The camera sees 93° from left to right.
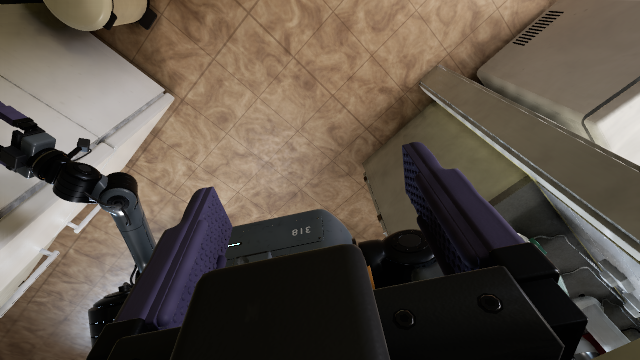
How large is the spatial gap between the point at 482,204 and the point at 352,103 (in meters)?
1.757

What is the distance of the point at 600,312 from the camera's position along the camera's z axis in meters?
1.342

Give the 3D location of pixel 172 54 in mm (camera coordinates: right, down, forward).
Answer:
(-771, -656, 1596)

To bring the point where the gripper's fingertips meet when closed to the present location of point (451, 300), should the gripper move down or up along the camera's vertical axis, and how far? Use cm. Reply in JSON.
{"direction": "down", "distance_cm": 2.1}

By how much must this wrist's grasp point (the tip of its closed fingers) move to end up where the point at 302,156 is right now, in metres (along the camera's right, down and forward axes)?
(-0.108, -0.155, 1.795)

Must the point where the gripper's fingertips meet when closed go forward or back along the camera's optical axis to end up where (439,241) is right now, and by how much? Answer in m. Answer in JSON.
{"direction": "back", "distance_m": 0.040}

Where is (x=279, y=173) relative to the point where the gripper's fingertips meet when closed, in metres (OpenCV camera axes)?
(-0.262, -0.047, 1.850)

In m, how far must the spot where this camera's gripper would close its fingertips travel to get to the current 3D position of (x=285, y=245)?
0.394

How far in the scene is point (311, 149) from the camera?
1.931 meters

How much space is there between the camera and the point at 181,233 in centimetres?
12.3

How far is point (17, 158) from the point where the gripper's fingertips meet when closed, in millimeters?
739

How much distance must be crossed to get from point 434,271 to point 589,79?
3.969 ft

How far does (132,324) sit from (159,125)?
195.3 centimetres

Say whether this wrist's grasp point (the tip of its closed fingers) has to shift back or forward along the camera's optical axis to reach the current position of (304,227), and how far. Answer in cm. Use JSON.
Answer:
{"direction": "forward", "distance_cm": 40.4}

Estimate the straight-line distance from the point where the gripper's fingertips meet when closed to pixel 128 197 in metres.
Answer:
0.667

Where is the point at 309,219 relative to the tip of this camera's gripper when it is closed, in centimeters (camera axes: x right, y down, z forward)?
(-1.6, 7.1, 42.0)

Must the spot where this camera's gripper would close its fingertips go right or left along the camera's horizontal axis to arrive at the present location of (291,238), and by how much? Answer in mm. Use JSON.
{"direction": "left", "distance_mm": 47}

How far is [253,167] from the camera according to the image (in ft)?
6.473

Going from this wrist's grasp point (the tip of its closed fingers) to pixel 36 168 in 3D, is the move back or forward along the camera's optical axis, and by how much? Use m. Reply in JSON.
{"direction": "forward", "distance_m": 0.455}

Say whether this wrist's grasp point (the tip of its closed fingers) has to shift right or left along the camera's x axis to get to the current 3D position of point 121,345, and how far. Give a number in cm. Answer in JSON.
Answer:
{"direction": "left", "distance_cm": 4.3}
